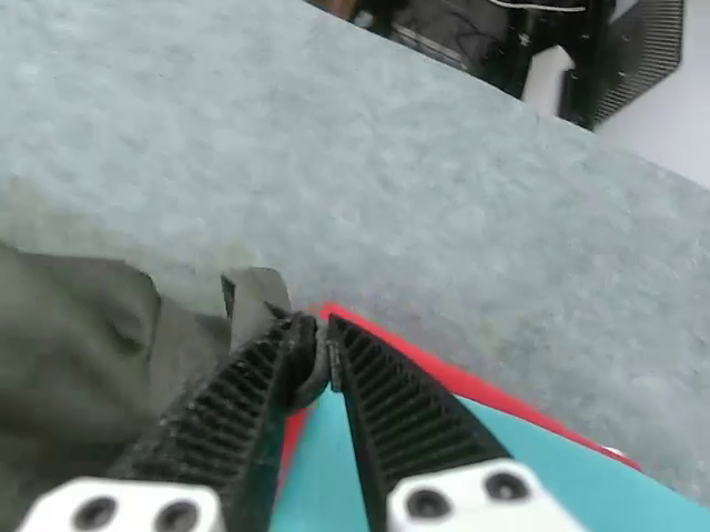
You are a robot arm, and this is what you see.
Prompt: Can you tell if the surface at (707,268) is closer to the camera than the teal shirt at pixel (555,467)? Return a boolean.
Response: False

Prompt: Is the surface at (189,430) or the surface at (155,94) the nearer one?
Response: The nearer one is the surface at (189,430).

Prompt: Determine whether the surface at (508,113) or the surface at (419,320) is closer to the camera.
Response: It's the surface at (419,320).

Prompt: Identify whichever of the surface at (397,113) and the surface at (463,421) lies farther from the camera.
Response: The surface at (397,113) is the more distant one.

